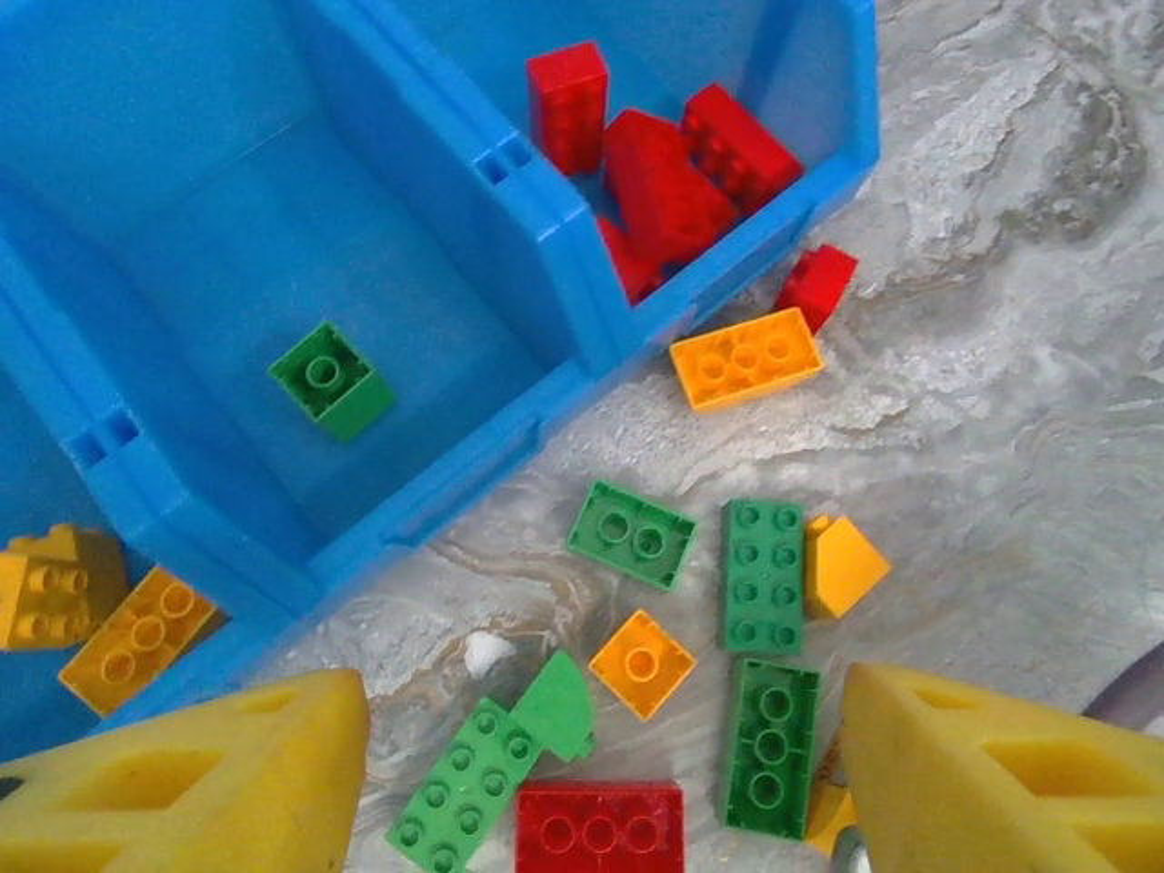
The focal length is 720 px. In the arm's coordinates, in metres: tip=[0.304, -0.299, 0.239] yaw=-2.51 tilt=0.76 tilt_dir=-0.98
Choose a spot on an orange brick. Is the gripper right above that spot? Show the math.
Orange brick: pixel (164, 613)
Where the gripper would land: (583, 682)
Gap right in the image ≈ -0.165 m
Gap up in the image ≈ 0.025 m
Image right, in the arm's axes = (cos(yaw), sin(yaw)) = (cos(-2.51), sin(-2.51)) = (-0.807, -0.590)
Image up, in the arm's axes = (-sin(yaw), cos(yaw)) = (0.590, -0.807)
Move = gap right · image right + gap up · image up = -0.165 · (-0.807, -0.590) + 0.025 · (0.590, -0.807) = (0.148, 0.077) m
Target = tip + move = (0.304, -0.299) + (0.148, 0.077) = (0.452, -0.222) m
Length of the move = √(0.148² + 0.077²) = 0.167 m
Lined up (within 0.02 m)? 0.167 ≥ 0.02, so no
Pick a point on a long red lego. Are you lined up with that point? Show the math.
Long red lego: pixel (575, 826)
Where the gripper would land: (583, 682)
Gap right in the image ≈ -0.003 m
Gap up in the image ≈ -0.053 m
Image right, in the arm's axes = (cos(yaw), sin(yaw)) = (cos(-2.51), sin(-2.51)) = (-0.807, -0.590)
Image up, in the arm's axes = (-sin(yaw), cos(yaw)) = (0.590, -0.807)
Move = gap right · image right + gap up · image up = -0.003 · (-0.807, -0.590) + (-0.053) · (0.590, -0.807) = (-0.029, 0.045) m
Target = tip + move = (0.304, -0.299) + (-0.029, 0.045) = (0.275, -0.254) m
Length of the move = √((-0.029)² + 0.045²) = 0.054 m
Lined up (within 0.02 m)? 0.054 ≥ 0.02, so no
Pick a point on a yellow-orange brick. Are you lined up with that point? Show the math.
Yellow-orange brick: pixel (733, 364)
Where the gripper would land: (583, 682)
Gap right in the image ≈ 0.068 m
Gap up in the image ≈ 0.135 m
Image right, in the arm's axes = (cos(yaw), sin(yaw)) = (cos(-2.51), sin(-2.51)) = (-0.807, -0.590)
Image up, in the arm's axes = (-sin(yaw), cos(yaw)) = (0.590, -0.807)
Move = gap right · image right + gap up · image up = 0.068 · (-0.807, -0.590) + 0.135 · (0.590, -0.807) = (0.025, -0.149) m
Target = tip + move = (0.304, -0.299) + (0.025, -0.149) = (0.329, -0.448) m
Length of the move = √(0.025² + (-0.149)²) = 0.151 m
Lined up (within 0.02 m)? 0.151 ≥ 0.02, so no
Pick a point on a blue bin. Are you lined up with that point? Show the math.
Blue bin: pixel (237, 173)
Where the gripper would land: (583, 682)
Gap right in the image ≈ -0.176 m
Gap up in the image ≈ 0.244 m
Image right, in the arm's axes = (cos(yaw), sin(yaw)) = (cos(-2.51), sin(-2.51)) = (-0.807, -0.590)
Image up, in the arm's axes = (-sin(yaw), cos(yaw)) = (0.590, -0.807)
Move = gap right · image right + gap up · image up = -0.176 · (-0.807, -0.590) + 0.244 · (0.590, -0.807) = (0.286, -0.093) m
Target = tip + move = (0.304, -0.299) + (0.286, -0.093) = (0.590, -0.392) m
Length of the move = √(0.286² + (-0.093)²) = 0.301 m
Lined up (within 0.02 m)? 0.301 ≥ 0.02, so no
